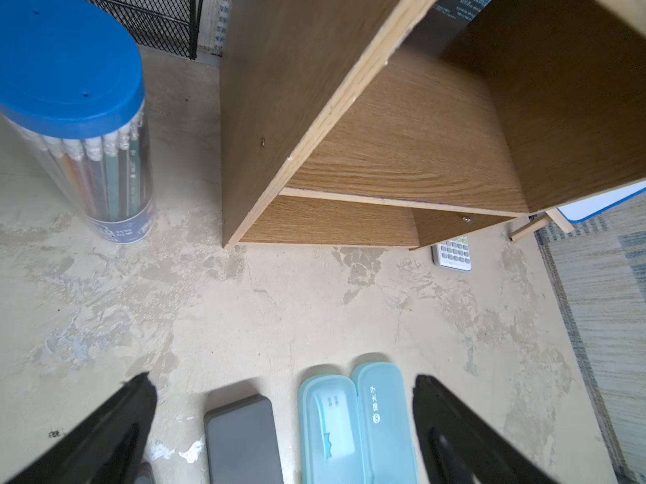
[request] Tell me how far into the scene the blue lid near x=80, y=125 sits, measured from the camera.
[reply] About 11.0 centimetres.
[request] Which of pixel x=77, y=307 and the calculator near x=454, y=253 is the camera farther from?
[reply] The calculator near x=454, y=253.
[request] Pixel x=214, y=255 or pixel x=337, y=310, which one's closer?
[reply] Pixel x=214, y=255.
[request] Which one is farther, camera-wise: pixel x=453, y=181 or pixel x=368, y=295?
[reply] Pixel x=368, y=295.
[request] How far does pixel x=51, y=195 lie from the point of view of this shot?
[reply] About 24.6 centimetres.
[request] What's the camera's distance to pixel x=29, y=294?
[reply] About 22.1 centimetres.
[request] Please give distance of the blue lid near x=80, y=125 from the calculator near x=454, y=253.
[reply] About 52.4 centimetres.
[request] How far is pixel x=368, y=295 from pixel x=453, y=181?
[reply] About 19.4 centimetres.
